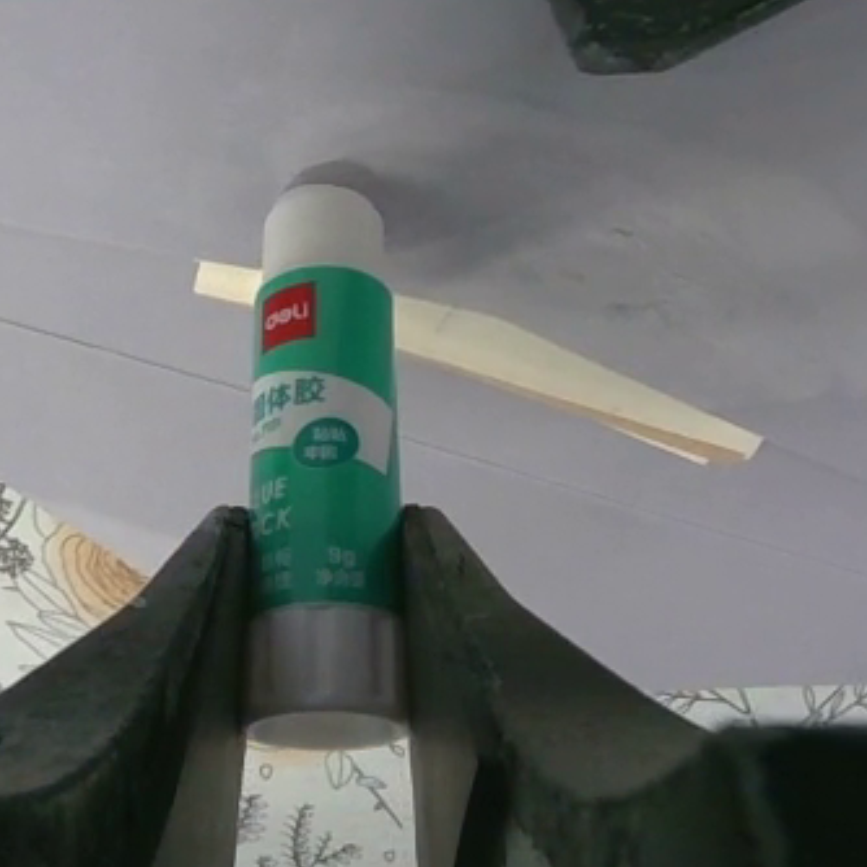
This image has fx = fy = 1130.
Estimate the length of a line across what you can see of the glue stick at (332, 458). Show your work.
True span ≈ 1.8 cm
Edge pixels: (253, 458), (398, 458)
Apparent span = 398 − 253 = 145 px
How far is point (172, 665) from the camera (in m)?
0.090
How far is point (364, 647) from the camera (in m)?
0.125
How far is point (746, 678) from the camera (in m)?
0.214
